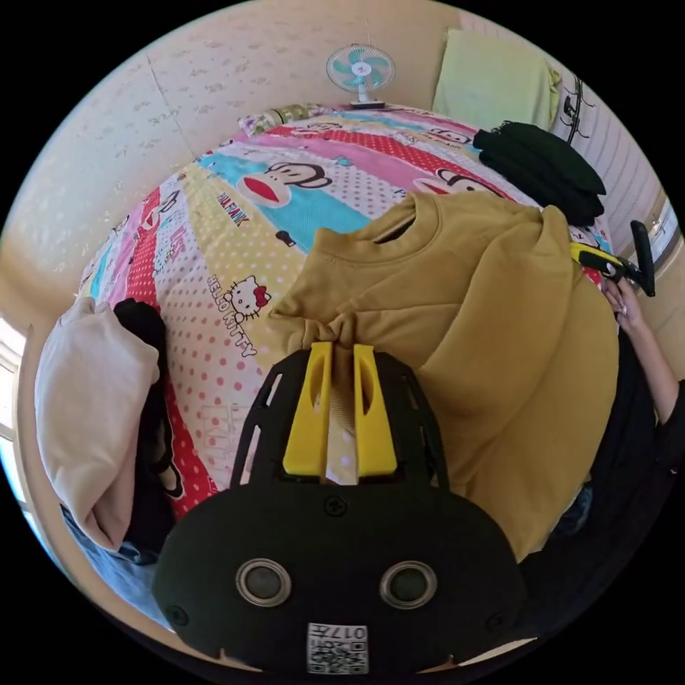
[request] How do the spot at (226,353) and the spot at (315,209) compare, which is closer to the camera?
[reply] the spot at (226,353)
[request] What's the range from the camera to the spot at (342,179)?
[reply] roughly 0.319m
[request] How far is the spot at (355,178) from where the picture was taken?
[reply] roughly 0.319m
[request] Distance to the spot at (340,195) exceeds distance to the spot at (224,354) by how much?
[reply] roughly 0.093m
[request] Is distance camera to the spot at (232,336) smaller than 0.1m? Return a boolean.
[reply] false
